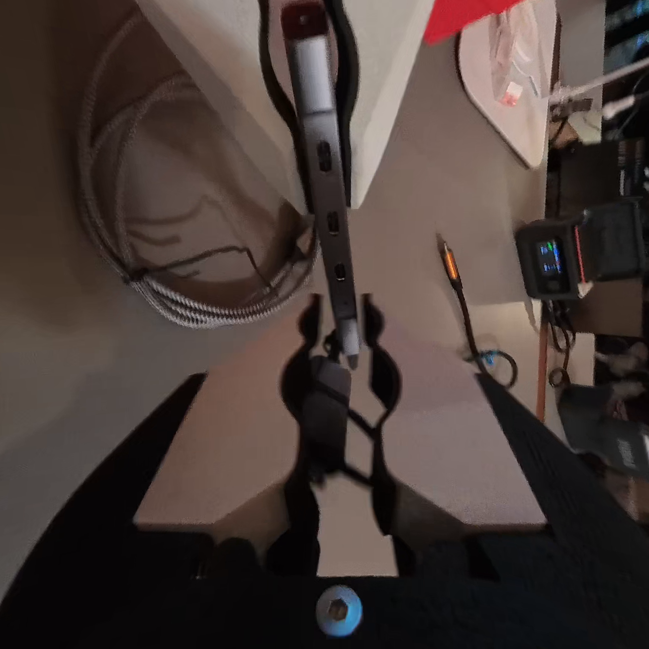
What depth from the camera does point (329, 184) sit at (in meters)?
0.092

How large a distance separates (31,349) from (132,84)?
0.112 metres

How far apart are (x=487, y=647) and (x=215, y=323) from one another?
159 millimetres

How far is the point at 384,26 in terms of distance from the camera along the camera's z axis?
74 millimetres

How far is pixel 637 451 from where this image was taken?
374mm

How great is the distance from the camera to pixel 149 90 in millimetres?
173

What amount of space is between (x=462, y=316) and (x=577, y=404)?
0.729ft

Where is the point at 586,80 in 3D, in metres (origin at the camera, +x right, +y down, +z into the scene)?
(0.346, -0.321, 0.521)

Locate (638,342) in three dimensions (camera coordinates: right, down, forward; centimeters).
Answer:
(133.6, 8.1, 164.3)

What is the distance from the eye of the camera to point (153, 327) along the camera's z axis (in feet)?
0.566

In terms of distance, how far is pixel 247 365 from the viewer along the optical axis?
0.099m

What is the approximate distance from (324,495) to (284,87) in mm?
224

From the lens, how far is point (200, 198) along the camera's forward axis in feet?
0.612

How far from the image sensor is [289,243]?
0.710ft

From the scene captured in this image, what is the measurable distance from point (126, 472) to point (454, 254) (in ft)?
0.957

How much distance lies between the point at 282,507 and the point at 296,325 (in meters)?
0.054

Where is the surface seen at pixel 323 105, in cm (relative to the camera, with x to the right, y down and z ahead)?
(0.0, -4.4, 8.1)

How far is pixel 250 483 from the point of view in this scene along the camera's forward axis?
0.070 m
